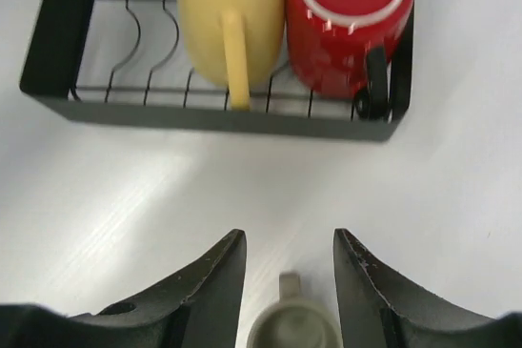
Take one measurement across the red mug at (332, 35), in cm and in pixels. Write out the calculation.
True size ≈ 7.9 cm
Endpoints: (287, 35), (400, 35)
Apparent size = 400 − 287 = 113 px
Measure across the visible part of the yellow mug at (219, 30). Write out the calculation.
True size ≈ 7.2 cm
Endpoints: (182, 30), (283, 30)
Apparent size = 283 − 182 = 101 px
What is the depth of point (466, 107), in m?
0.330
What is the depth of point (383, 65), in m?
0.244
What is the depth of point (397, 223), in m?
0.312
